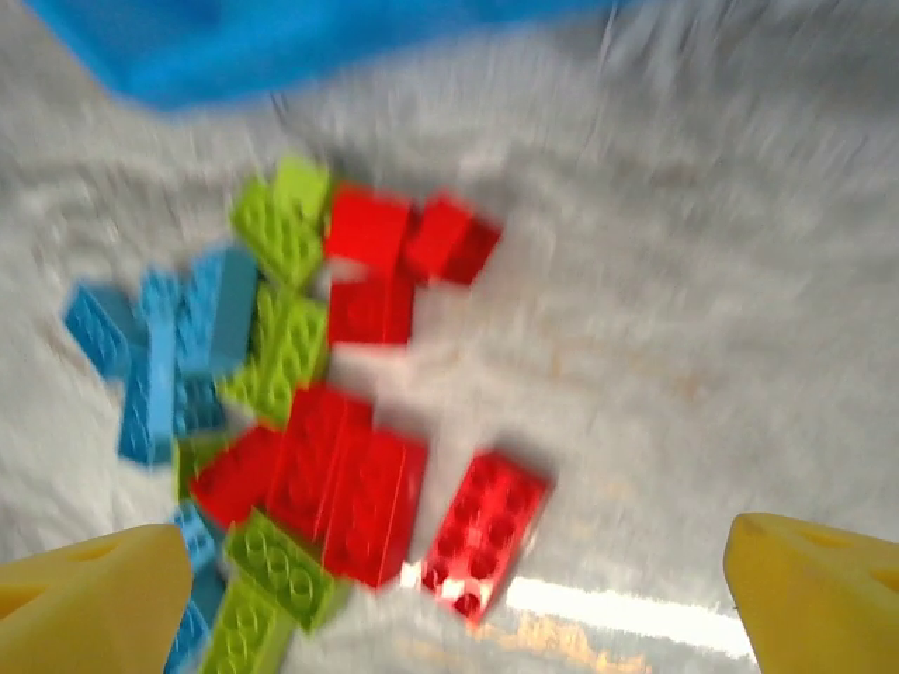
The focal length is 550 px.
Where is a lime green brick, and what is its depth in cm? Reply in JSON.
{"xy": [250, 632], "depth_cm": 26.5}
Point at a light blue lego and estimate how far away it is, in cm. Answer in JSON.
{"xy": [219, 298], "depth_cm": 26.7}
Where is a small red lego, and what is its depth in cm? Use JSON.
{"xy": [451, 245], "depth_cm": 21.3}
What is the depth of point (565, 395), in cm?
22.3
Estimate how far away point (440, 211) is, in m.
0.216
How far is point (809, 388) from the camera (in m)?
0.186
